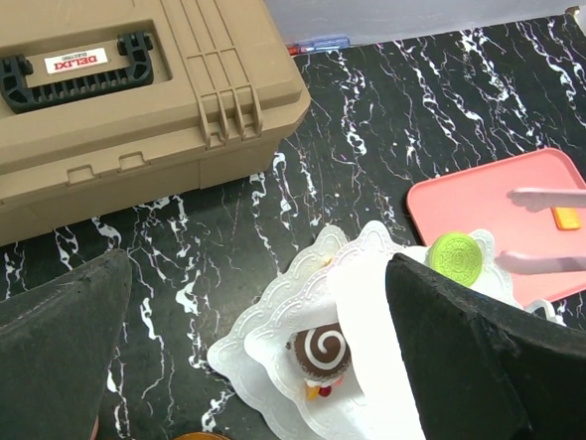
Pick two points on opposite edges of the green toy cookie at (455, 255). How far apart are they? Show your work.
Physical span: about 4.3 cm
Opposite edges: (433, 244), (481, 268)
Span in pixels = sqrt((481 - 433)^2 + (268 - 244)^2) = 54 px
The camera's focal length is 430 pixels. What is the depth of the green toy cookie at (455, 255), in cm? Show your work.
Distance = focal length * physical span / span in pixels = 430 * 4.3 / 54 = 34.2 cm
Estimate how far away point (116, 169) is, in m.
0.41
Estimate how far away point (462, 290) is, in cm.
10.7
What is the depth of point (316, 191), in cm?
63.3
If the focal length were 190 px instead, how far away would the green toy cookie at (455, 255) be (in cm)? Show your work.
Distance = focal length * physical span / span in pixels = 190 * 4.3 / 54 = 15.1 cm
